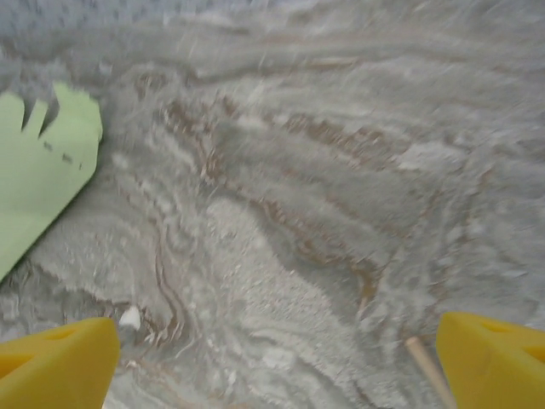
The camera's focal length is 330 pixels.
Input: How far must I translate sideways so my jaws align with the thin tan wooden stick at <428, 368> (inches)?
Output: right by 4.0 in
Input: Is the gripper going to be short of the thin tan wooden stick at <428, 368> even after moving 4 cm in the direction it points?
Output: yes
